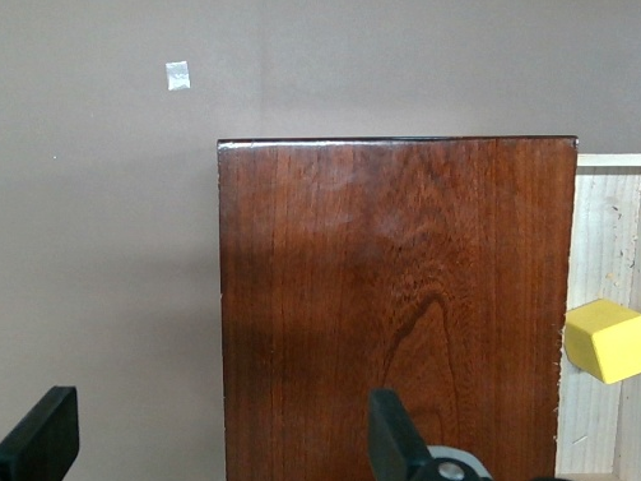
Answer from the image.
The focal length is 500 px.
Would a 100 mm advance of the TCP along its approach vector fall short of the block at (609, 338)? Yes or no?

yes

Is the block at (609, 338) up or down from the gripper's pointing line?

down

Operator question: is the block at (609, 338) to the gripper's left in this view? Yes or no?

no

